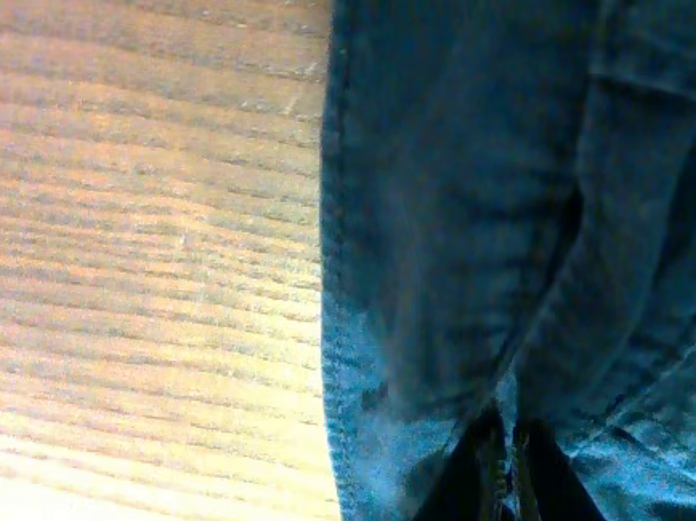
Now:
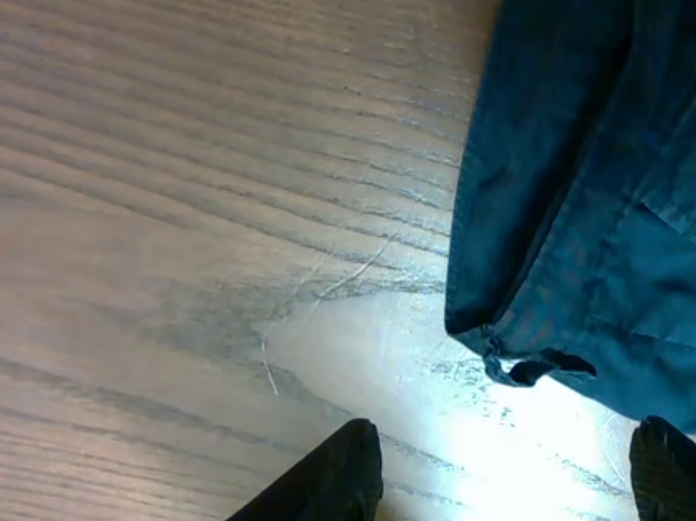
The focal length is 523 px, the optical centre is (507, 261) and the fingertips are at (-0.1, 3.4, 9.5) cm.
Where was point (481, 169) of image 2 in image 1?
[360, 378]
